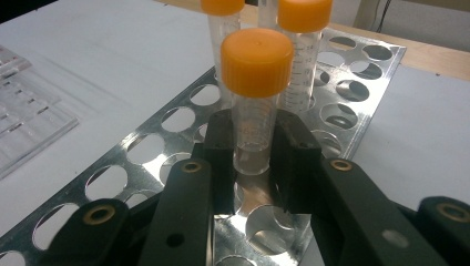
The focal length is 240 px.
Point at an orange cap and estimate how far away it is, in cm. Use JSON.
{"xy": [303, 13], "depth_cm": 9.2}
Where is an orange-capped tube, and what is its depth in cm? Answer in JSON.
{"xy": [256, 53], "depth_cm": 6.0}
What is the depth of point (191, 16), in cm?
37.9
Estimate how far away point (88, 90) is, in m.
0.272
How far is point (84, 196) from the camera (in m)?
0.104
